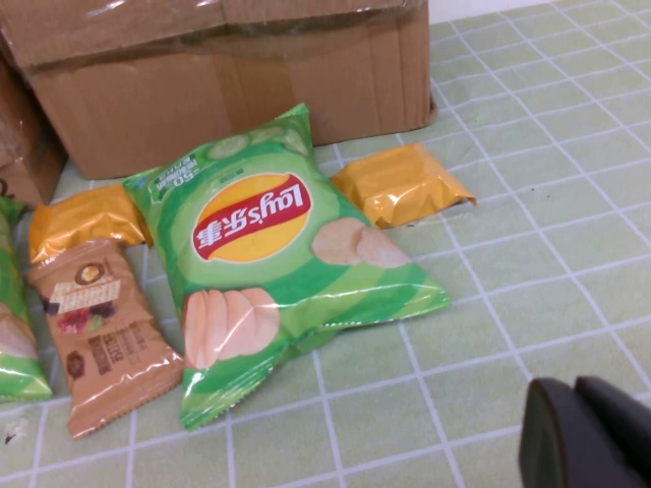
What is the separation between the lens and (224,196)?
0.347 metres

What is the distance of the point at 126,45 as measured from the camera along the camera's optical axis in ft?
1.331

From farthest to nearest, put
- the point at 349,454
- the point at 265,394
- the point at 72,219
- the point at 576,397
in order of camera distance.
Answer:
1. the point at 72,219
2. the point at 265,394
3. the point at 349,454
4. the point at 576,397

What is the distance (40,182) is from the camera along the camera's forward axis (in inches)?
18.46

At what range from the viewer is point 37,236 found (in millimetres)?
410

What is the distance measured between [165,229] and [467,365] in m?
0.182

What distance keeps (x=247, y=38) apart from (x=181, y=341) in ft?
0.671

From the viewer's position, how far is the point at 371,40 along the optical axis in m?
0.416

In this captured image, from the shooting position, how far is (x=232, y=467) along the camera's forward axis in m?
0.284

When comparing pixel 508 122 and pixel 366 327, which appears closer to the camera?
pixel 366 327

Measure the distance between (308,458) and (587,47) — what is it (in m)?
0.427

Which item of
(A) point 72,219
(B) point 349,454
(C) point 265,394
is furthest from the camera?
(A) point 72,219

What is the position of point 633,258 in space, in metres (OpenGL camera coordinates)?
(0.169, -0.001, -0.341)

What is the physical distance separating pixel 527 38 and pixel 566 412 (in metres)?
0.525

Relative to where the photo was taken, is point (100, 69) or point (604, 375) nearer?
point (604, 375)

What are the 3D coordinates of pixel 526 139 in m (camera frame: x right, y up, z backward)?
(0.144, 0.084, -0.439)

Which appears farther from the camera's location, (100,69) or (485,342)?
(100,69)

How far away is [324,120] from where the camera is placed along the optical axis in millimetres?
461

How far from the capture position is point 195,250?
0.326 metres

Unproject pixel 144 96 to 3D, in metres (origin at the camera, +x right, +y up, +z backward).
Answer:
(-0.126, 0.114, -0.438)

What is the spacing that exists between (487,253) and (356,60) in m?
0.166

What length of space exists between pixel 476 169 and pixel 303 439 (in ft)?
0.750

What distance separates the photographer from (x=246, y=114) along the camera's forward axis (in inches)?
17.83
